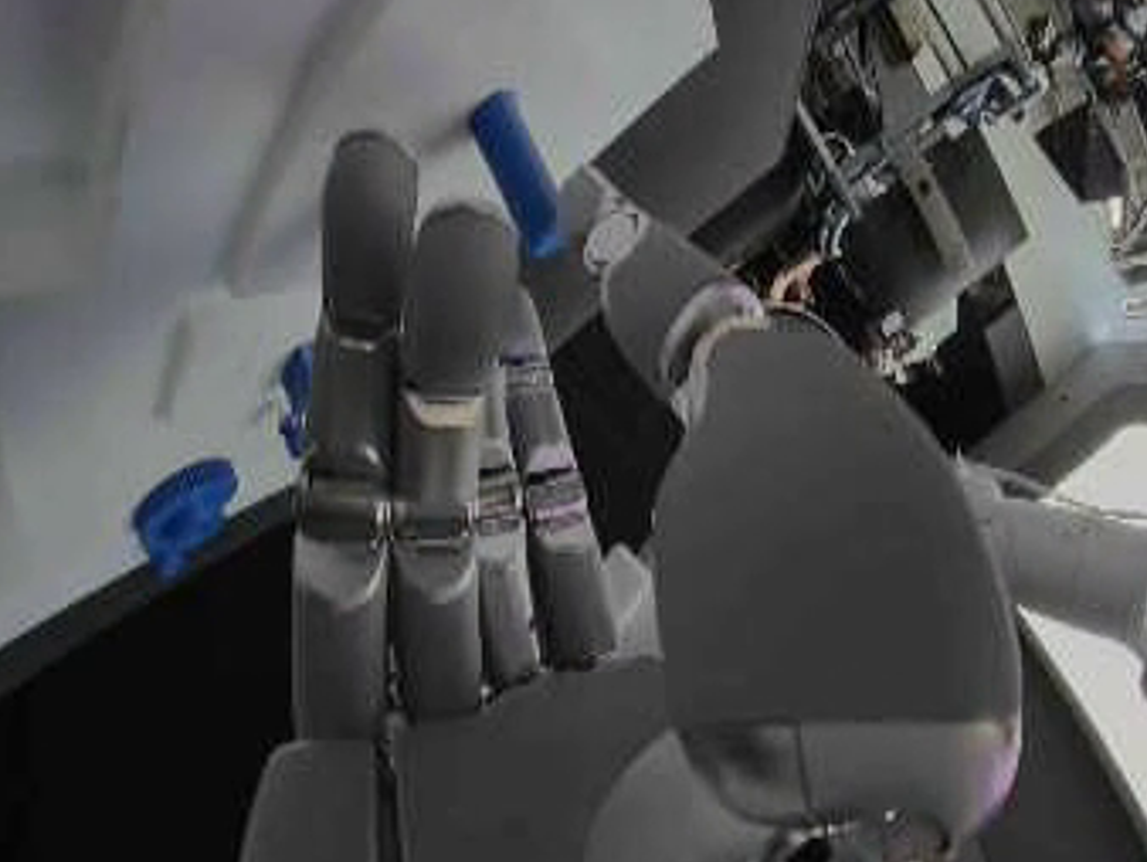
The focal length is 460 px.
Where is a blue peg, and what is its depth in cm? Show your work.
Location: (517, 174)
Edges: (486, 100), (554, 252)
Size in pixels = √((554 - 486)² + (252 - 100)²) = 167 px
True size ≈ 4.5 cm
Depth = focal length · true size / size in pixels = 460 · 4.5 / 167 = 12.4 cm
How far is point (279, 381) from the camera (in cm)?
17.3
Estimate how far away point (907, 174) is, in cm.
96.8
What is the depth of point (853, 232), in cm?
113.3
